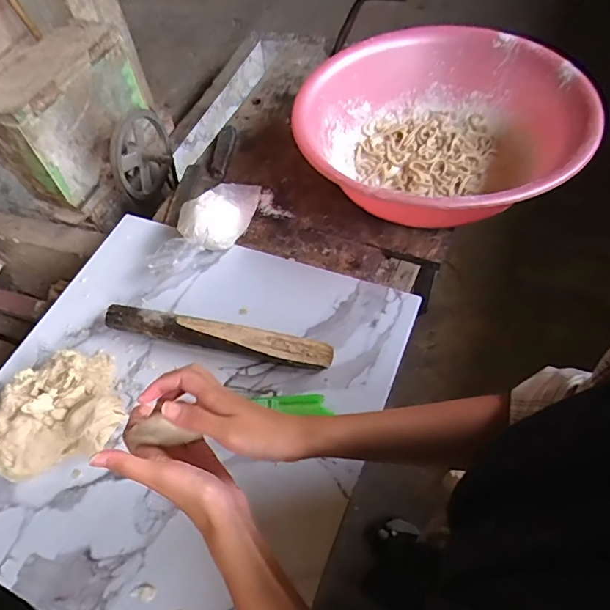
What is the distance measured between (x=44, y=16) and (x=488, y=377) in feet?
6.726

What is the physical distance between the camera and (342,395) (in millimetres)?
543

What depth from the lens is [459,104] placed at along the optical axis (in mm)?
809

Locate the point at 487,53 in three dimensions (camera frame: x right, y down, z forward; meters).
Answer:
(0.300, -0.414, 0.757)

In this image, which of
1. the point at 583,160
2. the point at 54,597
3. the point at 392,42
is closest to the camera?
the point at 54,597

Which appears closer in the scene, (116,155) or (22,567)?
(22,567)

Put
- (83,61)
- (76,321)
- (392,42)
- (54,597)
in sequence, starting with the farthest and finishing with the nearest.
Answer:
1. (83,61)
2. (392,42)
3. (76,321)
4. (54,597)

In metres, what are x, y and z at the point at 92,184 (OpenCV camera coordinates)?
(-0.490, -0.277, 1.028)

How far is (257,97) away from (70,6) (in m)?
1.156

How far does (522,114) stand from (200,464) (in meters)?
0.711

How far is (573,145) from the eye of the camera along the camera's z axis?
67.0cm

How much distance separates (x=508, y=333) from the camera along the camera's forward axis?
1.598 m

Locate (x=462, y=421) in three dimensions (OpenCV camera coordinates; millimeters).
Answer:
(130, 97, 374)

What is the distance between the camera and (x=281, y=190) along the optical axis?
75.6 cm

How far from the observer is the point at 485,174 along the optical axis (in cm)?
72.5

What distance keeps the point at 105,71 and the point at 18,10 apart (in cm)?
96.5

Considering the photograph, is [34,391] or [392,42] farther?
[392,42]

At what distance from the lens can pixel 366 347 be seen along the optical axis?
0.576m

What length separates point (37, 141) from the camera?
0.884 m

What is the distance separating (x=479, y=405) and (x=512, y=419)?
2.7cm

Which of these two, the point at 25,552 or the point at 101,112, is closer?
the point at 25,552

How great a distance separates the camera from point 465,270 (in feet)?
5.594

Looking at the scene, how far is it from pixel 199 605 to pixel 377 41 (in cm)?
82.8
